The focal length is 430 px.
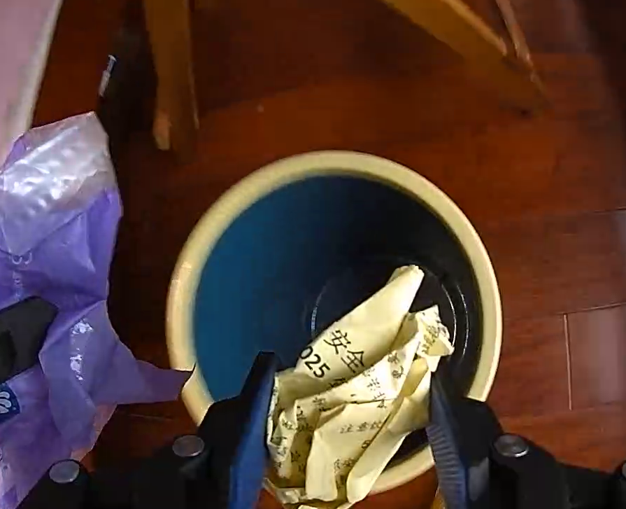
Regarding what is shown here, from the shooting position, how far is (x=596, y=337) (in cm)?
45.9

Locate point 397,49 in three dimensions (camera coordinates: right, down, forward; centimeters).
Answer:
(12.0, -30.4, 57.9)

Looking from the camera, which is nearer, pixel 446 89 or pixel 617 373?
pixel 617 373

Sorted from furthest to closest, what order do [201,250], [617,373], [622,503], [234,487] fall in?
1. [617,373]
2. [201,250]
3. [234,487]
4. [622,503]

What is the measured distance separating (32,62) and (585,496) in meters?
0.59

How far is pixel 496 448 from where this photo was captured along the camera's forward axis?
0.07m

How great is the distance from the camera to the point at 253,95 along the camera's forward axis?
64.8 cm

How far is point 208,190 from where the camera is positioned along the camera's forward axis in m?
0.66

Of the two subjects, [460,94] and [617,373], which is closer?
[617,373]

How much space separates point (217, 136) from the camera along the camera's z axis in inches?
26.04

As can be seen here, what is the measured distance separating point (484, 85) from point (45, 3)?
23.77 inches

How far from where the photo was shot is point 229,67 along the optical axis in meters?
0.67

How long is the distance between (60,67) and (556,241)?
0.69 m

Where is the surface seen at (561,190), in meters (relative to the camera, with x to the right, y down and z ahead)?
(0.323, -0.084, 0.493)

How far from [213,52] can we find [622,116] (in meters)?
0.67

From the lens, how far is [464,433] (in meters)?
0.08

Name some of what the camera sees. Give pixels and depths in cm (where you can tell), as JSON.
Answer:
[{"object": "wooden floor", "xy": [609, 199], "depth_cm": 46.9}, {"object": "crumpled yellow printed paper", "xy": [358, 388]}, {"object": "cream bin", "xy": [182, 297], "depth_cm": 32.7}]

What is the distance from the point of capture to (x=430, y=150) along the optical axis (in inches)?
21.75
